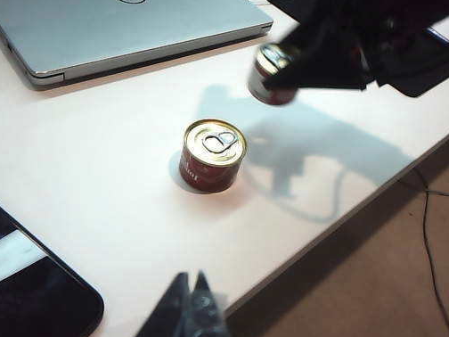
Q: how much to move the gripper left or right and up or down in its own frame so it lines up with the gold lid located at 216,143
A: 0.005 meters to the left, then 0.098 meters down.
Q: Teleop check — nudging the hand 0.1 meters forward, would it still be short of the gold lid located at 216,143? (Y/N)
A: Y.
